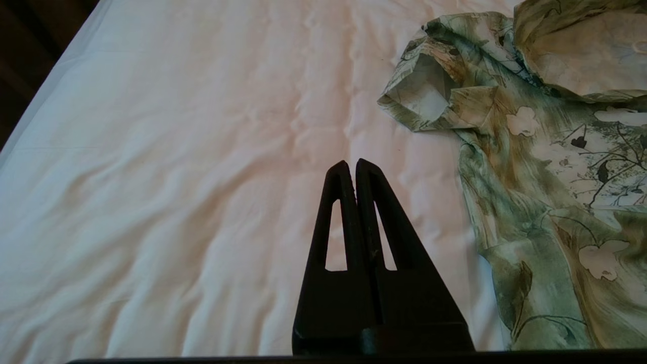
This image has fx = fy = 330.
- Tell me: the point at (466, 51) or the point at (280, 138), which is nearer the camera?
- The point at (280, 138).
- please estimate depth for the point at (120, 77)
- 16.3 inches.
- How far from the camera would you say the point at (336, 37) is?
- 18.4 inches.
- What's the z-distance of the point at (613, 93) from the camera?
- 15.6 inches.
